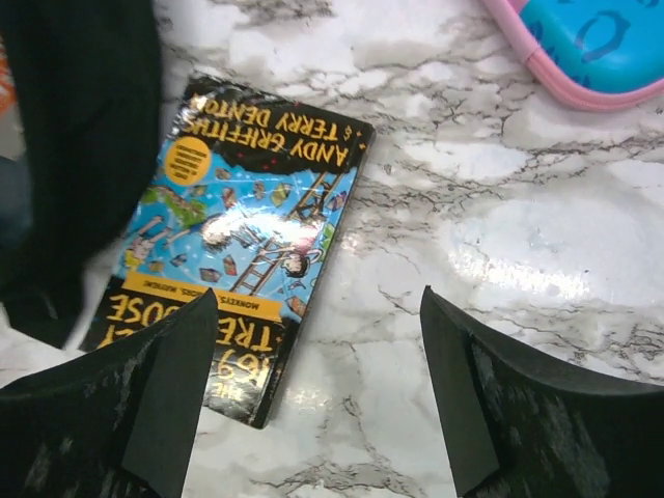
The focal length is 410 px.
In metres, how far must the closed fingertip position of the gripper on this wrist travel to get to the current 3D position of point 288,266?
0.102

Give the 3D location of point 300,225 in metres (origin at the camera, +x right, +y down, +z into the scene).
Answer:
(-0.021, -0.016, 0.249)

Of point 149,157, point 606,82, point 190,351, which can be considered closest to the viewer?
point 190,351

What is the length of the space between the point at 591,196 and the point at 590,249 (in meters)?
0.032

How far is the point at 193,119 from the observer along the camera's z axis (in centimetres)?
26.7

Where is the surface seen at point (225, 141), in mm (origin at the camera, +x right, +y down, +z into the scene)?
(-70, -71, 262)

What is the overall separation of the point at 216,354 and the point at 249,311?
1.30 inches

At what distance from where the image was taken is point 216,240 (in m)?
0.255

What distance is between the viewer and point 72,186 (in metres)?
0.256

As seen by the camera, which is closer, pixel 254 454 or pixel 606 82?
pixel 606 82

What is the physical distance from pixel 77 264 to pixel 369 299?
8.01 inches

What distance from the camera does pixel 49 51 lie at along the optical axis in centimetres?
24.7

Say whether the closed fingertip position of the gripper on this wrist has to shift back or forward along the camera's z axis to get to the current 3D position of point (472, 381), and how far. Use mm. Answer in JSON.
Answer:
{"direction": "back", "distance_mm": 55}

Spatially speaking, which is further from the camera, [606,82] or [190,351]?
[606,82]

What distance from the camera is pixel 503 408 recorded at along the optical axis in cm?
7.7

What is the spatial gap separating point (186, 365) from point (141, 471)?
0.102ft

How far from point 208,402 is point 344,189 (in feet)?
0.503

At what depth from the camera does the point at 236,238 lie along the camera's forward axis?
0.254 m

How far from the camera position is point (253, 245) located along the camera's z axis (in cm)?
25.2

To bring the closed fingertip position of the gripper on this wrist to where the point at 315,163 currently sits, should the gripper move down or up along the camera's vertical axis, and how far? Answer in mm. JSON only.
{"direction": "up", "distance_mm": 74}

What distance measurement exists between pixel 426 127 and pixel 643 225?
0.462 feet

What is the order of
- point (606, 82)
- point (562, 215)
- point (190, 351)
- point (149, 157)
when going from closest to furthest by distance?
point (190, 351) < point (606, 82) < point (562, 215) < point (149, 157)

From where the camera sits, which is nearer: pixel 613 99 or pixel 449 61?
pixel 613 99

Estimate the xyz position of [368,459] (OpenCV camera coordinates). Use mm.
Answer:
(21, 126, 246)

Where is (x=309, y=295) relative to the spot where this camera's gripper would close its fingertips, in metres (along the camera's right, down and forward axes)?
(-0.009, 0.007, 0.096)

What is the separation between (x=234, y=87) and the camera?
0.265 metres

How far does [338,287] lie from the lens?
0.854 feet
